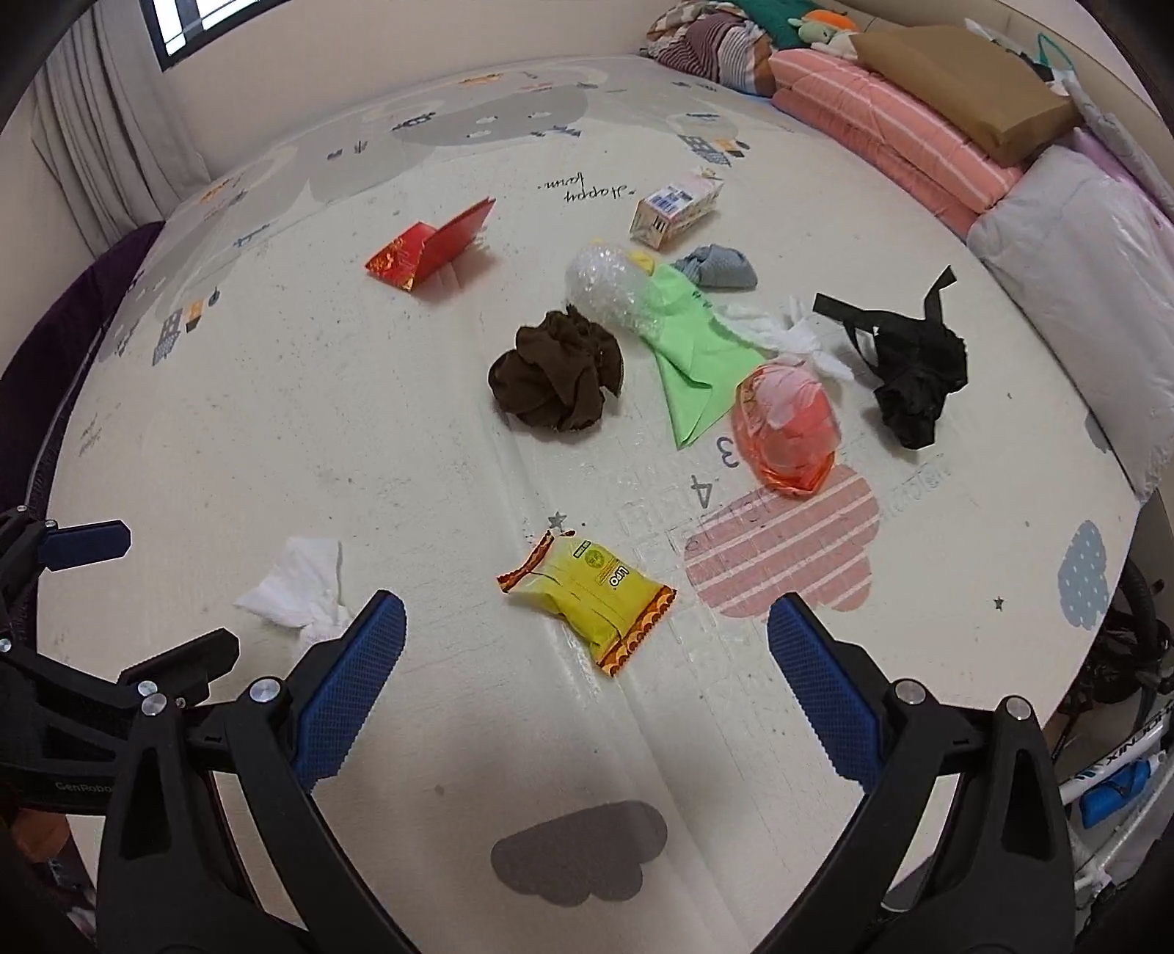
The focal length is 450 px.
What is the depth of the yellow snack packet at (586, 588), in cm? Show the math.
Physical span: about 8.1 cm
Edge pixels: (534, 547), (645, 635)
Apparent span = sqrt((645 - 534)^2 + (635 - 547)^2) = 142 px
Distance = focal length * physical span / apparent span = 450 * 8.1 / 142 = 25.7 cm
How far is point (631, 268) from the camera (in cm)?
32.6
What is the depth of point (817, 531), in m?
0.279
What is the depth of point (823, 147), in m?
0.584
